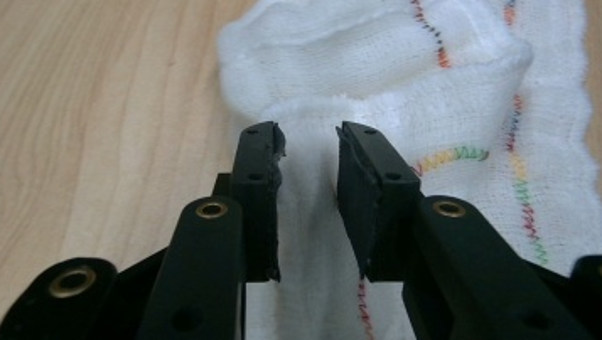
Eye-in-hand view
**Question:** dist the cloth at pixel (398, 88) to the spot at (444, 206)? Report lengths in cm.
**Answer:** About 7.2cm apart.

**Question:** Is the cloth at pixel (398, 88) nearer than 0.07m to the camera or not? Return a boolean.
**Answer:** false

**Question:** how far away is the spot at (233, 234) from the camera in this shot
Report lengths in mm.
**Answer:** Depth: 68mm.

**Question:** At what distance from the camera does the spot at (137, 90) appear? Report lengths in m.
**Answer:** Looks like 0.157m.

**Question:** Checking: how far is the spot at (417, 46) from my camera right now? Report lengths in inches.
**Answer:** I'd estimate 5.7in.

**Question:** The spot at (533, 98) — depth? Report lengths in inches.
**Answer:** Approximately 6.0in.

